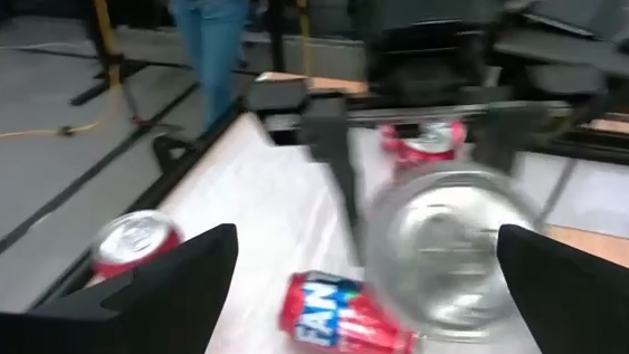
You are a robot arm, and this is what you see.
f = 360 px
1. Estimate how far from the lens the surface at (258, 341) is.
0.344 m
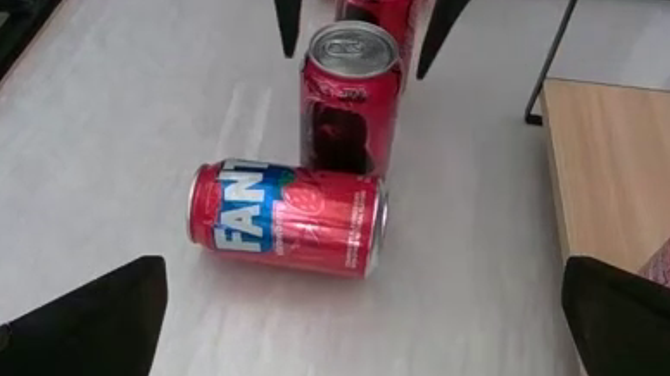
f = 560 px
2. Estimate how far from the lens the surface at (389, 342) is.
0.354 m
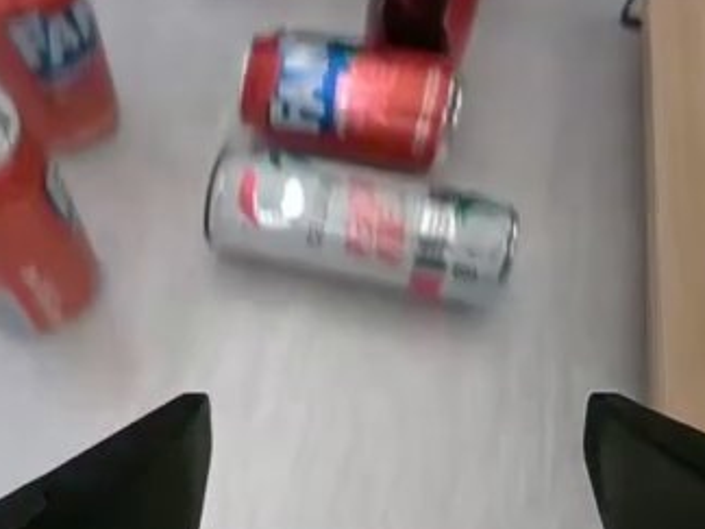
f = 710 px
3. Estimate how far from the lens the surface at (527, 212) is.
0.434 m
